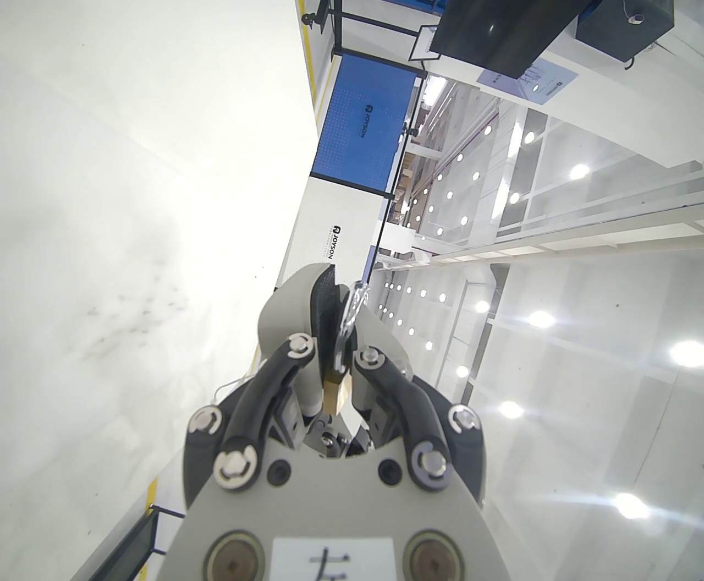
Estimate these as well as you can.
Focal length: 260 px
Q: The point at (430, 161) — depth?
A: About 846 centimeters.
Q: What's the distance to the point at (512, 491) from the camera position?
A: About 519 centimeters.
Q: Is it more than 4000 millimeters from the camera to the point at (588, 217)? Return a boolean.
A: True
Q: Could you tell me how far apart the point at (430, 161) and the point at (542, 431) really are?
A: About 789 centimeters.
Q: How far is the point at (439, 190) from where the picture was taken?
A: About 843 centimeters.
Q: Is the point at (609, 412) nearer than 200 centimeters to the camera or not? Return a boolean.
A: False
